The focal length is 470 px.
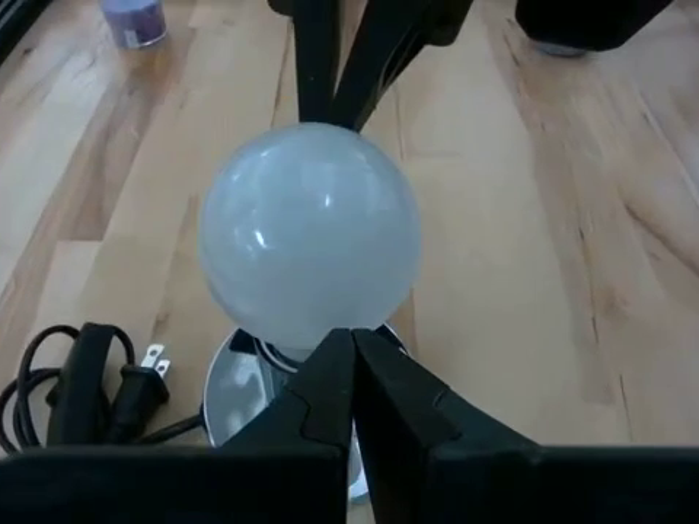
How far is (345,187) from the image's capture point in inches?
4.68

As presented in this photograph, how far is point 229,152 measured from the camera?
32.0 cm

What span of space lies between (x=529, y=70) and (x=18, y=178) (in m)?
0.391

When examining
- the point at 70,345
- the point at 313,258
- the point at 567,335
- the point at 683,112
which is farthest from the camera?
the point at 683,112

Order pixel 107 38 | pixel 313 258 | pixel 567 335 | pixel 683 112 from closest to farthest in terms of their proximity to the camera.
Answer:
pixel 313 258, pixel 567 335, pixel 683 112, pixel 107 38

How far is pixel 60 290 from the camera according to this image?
248 millimetres

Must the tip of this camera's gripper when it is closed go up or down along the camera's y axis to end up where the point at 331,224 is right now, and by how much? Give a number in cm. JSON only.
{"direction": "up", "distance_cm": 2.9}

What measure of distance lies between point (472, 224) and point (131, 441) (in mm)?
219

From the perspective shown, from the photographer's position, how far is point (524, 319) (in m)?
0.256

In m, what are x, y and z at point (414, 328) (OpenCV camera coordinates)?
(0.033, 0.034, 0.249)

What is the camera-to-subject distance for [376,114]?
0.352m

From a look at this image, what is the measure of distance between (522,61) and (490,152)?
0.122 metres

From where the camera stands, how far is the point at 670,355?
0.248 m

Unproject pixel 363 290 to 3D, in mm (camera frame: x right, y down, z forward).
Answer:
(3, 7, 120)

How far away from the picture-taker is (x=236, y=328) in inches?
9.51

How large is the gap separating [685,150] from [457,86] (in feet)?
0.529

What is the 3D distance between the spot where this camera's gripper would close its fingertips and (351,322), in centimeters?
1.2

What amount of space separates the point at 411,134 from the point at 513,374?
182 millimetres

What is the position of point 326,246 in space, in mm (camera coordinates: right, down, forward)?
(-6, -4, 114)

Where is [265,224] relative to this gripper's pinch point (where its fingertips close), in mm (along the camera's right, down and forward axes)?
(-21, -29, 3)

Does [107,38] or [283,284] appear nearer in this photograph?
[283,284]

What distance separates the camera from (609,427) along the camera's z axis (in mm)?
225

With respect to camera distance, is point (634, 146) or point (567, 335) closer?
point (567, 335)

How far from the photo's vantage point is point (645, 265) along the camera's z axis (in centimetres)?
28.1

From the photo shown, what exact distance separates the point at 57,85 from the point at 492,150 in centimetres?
34.0

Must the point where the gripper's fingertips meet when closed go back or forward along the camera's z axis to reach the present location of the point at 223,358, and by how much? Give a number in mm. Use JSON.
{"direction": "forward", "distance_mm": 112}
